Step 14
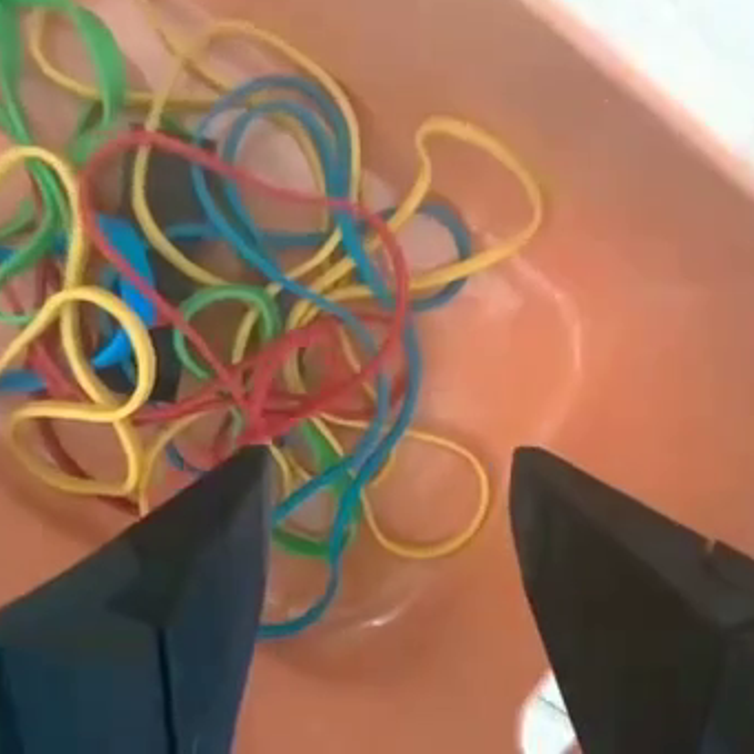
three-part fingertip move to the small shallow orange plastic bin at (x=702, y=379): Right: 6.2 cm, then up: 0.3 cm, then forward: 3.0 cm.
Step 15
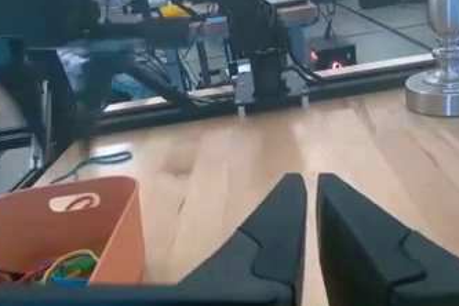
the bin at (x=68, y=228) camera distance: 41.2 cm.
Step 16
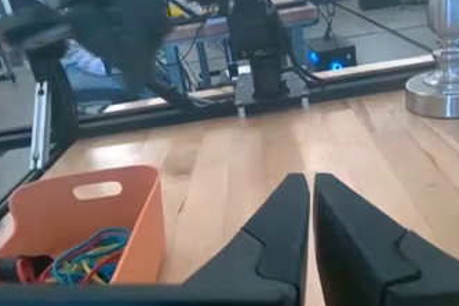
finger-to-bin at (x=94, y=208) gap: 34.5 cm.
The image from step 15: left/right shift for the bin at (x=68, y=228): Left: 19.2 cm.
